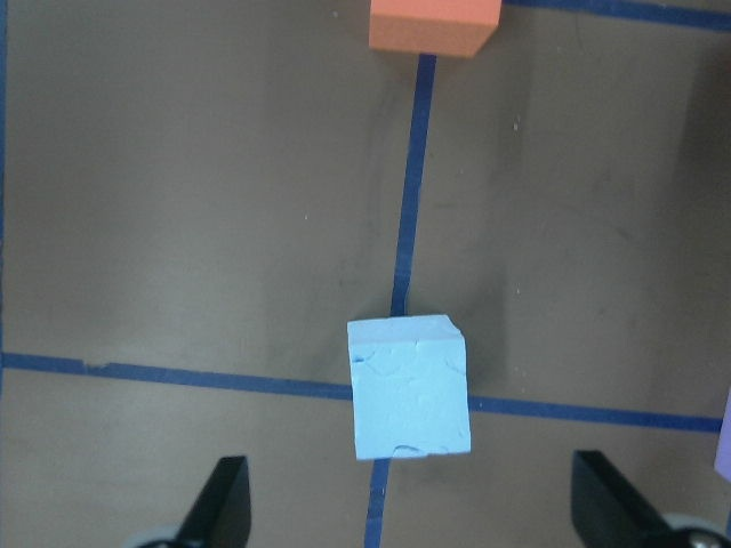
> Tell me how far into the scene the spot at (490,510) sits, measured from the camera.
about 34.1 cm
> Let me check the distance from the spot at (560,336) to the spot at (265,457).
about 19.7 cm
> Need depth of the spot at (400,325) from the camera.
about 29.7 cm
